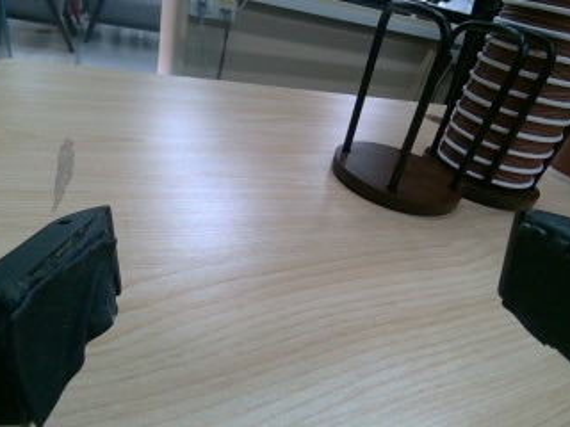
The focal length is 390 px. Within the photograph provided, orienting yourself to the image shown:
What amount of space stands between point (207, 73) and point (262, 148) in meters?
1.31

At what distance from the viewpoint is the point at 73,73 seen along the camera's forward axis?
1.289 feet

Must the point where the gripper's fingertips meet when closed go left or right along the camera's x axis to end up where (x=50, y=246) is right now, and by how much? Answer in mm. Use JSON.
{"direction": "left", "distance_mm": 45}

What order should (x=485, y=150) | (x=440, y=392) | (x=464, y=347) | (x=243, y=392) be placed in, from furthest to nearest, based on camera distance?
(x=485, y=150) > (x=464, y=347) > (x=440, y=392) > (x=243, y=392)

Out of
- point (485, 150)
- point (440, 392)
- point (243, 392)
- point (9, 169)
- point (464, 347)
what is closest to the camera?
point (243, 392)

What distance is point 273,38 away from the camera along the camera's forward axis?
5.022ft

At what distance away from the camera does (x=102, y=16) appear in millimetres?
3124

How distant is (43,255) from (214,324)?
0.11m

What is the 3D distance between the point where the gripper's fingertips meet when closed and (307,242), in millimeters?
119

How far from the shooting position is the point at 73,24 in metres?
2.98

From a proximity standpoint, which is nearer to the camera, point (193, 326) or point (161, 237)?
point (193, 326)

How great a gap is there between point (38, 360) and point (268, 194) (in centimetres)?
21.4

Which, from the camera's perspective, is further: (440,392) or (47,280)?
(440,392)

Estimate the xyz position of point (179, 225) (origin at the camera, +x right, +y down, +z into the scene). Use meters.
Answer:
(-0.060, 0.007, 0.216)

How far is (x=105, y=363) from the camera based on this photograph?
13.7cm

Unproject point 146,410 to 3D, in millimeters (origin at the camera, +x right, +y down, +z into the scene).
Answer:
(-46, 66, 127)

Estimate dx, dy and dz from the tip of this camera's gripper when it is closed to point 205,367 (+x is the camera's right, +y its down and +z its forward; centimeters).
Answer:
(-3.5, 5.7, 3.4)

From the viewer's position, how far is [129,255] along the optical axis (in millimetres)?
187

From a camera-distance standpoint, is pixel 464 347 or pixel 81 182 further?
pixel 81 182

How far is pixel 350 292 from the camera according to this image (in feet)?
0.66

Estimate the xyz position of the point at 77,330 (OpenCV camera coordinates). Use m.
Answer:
(-0.038, 0.021, 0.069)

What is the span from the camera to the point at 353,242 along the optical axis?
0.789 ft

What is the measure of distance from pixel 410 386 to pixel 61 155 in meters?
0.25

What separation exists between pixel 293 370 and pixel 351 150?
0.23 m

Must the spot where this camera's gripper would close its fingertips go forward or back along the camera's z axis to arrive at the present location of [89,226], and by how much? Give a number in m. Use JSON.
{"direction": "back", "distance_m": 0.038}

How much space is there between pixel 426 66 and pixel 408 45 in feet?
0.54

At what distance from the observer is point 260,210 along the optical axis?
0.25m
